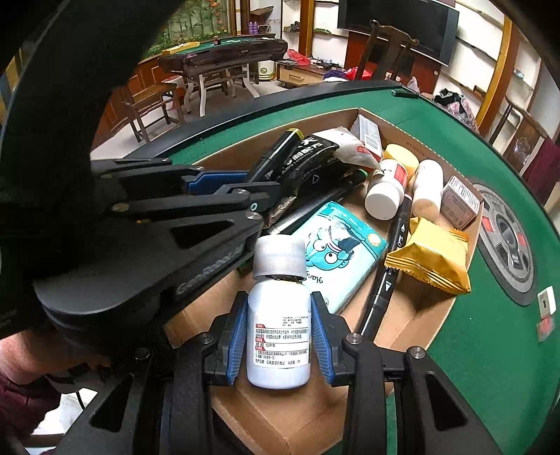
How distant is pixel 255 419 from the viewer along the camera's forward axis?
94mm

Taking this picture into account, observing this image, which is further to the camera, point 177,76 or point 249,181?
point 177,76

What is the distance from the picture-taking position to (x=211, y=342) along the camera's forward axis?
0.237ft

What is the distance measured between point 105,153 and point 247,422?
97.65 inches

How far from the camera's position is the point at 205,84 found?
134.3 centimetres

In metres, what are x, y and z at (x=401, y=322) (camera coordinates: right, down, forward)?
(0.091, 0.059, 0.128)

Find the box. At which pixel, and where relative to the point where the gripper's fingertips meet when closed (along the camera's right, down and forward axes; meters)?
(413, 315), offset (0.102, 0.019, 0.001)

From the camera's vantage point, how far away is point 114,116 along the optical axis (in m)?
1.613

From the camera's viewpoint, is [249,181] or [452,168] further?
[452,168]

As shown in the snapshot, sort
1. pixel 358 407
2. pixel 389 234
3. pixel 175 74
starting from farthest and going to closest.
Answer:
pixel 175 74, pixel 389 234, pixel 358 407

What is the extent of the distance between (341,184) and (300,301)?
0.115 meters

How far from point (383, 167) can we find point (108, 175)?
199mm

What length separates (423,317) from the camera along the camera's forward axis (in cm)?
11.7

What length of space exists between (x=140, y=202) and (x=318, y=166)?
0.424 feet

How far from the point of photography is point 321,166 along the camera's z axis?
0.158 m

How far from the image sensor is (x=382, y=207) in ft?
0.512

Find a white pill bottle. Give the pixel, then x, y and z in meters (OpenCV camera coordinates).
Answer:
(279, 332), at (0.001, 0.041, 0.091)

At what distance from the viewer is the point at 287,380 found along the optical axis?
0.085 meters

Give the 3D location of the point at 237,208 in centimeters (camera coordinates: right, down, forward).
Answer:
(-1.6, -1.4, 8.9)
